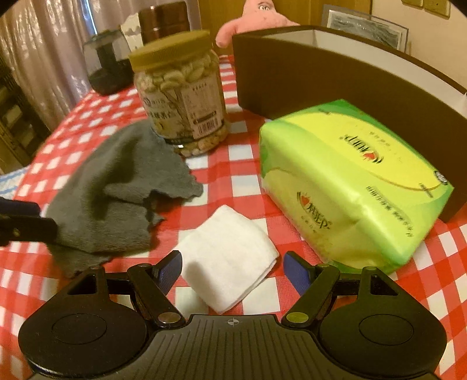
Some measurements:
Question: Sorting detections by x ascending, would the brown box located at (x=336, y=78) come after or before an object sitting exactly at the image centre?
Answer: after

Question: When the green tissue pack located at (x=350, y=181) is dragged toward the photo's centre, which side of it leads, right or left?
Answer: left

